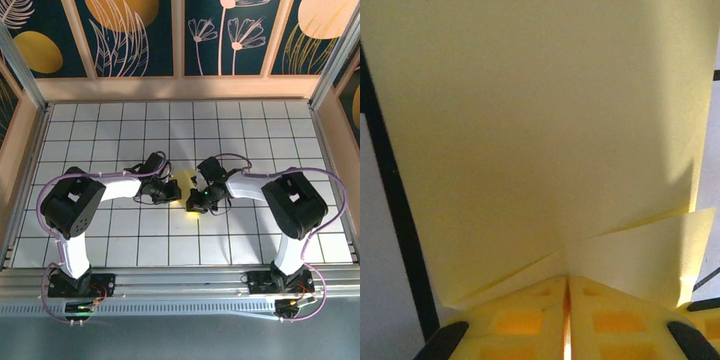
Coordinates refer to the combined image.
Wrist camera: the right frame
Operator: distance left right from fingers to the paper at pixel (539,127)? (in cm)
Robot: 0.7 to the left
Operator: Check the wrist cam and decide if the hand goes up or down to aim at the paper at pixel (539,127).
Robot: up
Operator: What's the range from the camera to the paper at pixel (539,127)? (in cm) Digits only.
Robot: 7.5
